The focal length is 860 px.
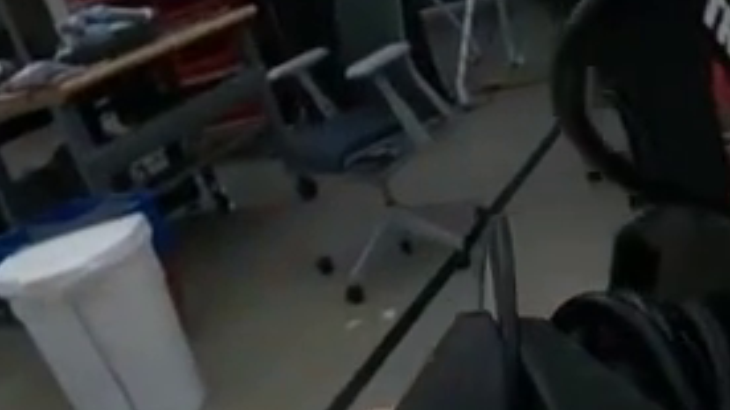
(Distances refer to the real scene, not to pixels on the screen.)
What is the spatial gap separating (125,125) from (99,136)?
5.60 inches

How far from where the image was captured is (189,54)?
3989 millimetres

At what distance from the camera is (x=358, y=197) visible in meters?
4.11

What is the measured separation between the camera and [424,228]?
3.17 metres

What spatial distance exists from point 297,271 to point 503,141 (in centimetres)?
123.8

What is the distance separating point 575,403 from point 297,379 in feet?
8.71

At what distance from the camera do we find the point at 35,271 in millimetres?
2474

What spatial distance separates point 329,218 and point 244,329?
0.94 metres

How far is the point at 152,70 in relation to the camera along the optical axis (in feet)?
12.75

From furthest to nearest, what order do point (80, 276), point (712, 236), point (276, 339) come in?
point (276, 339), point (80, 276), point (712, 236)

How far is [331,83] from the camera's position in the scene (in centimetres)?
340.1

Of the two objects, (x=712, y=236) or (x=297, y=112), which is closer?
(x=712, y=236)

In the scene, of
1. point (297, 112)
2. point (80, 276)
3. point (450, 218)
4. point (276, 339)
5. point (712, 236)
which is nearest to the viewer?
point (712, 236)

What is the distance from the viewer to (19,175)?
3.84 metres

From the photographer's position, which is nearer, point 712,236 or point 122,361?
point 712,236

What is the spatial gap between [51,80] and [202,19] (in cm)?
80.1

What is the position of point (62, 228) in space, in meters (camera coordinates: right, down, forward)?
(-1.011, 0.082, 2.969)

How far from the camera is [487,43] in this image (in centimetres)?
506.4

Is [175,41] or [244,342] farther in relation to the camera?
[175,41]

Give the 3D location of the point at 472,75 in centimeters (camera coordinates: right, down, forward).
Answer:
(62.7, -74.8, 493.0)

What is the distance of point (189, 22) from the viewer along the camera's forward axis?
3.95 m

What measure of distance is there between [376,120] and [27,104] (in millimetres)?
1362

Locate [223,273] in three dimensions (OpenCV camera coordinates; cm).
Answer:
(-60.0, 29.8, 374.9)
